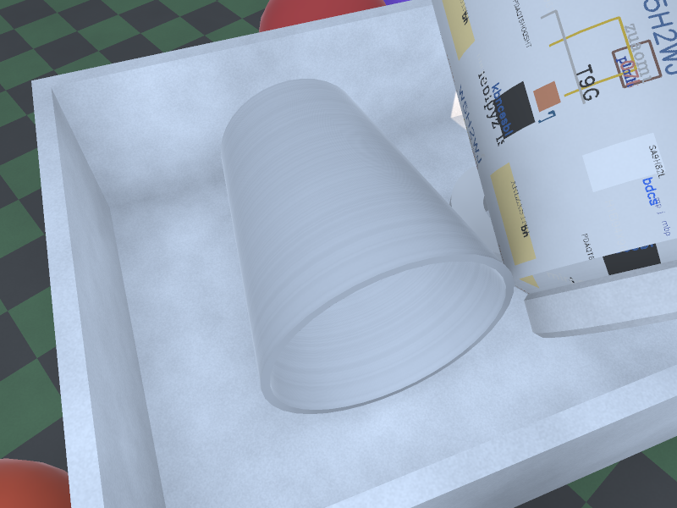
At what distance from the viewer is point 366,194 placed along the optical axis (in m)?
0.173

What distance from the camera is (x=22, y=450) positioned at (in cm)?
21.4

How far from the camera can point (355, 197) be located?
17.2cm

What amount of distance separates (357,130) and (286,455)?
12.1 cm

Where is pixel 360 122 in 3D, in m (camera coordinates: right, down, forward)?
(0.008, -0.048, 0.208)

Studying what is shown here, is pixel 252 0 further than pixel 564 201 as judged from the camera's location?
Yes

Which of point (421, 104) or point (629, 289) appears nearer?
point (629, 289)

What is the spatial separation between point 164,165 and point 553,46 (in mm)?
187

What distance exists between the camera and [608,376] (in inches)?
9.00

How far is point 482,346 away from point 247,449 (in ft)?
0.337

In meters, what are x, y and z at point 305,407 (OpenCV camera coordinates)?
(-0.012, 0.055, 0.203)

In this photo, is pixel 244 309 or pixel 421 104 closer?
pixel 244 309

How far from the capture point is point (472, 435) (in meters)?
0.214

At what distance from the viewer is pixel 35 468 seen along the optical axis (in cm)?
16.2

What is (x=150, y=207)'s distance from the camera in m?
0.284

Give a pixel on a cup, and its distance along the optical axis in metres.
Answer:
[339, 240], 0.162 metres

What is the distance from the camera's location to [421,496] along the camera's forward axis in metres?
0.133
